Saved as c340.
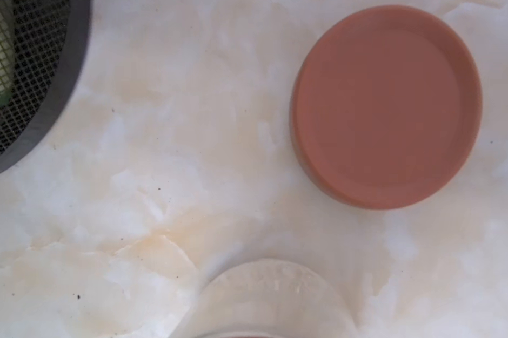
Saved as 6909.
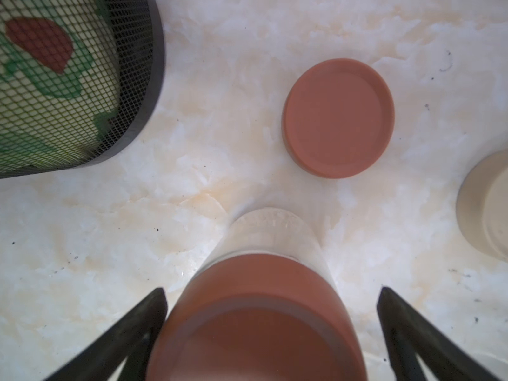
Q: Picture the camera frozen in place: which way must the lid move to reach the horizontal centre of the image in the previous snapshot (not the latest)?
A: left
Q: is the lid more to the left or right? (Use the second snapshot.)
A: right
